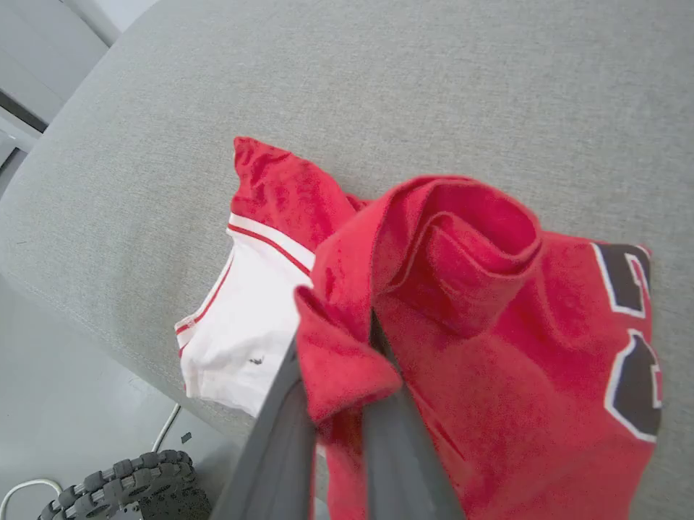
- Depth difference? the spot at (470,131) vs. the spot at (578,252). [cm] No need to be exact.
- Approx. 5 cm
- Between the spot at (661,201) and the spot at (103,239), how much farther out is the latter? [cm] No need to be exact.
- Approx. 15 cm
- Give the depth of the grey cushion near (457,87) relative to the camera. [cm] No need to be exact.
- Approx. 25 cm
